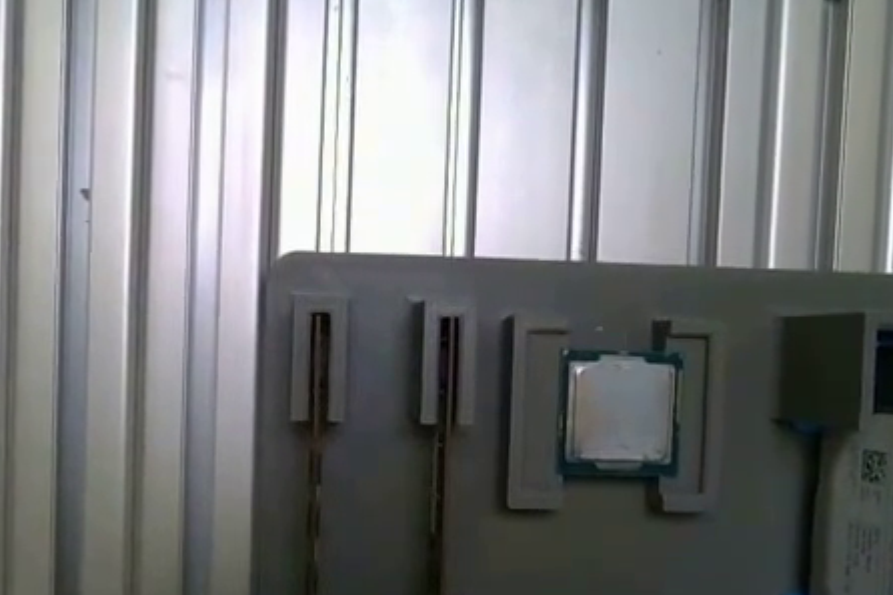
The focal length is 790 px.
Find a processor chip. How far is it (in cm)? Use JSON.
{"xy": [619, 425], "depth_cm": 23.2}
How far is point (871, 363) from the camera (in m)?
0.208
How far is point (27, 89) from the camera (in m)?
0.240
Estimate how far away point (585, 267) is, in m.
0.242
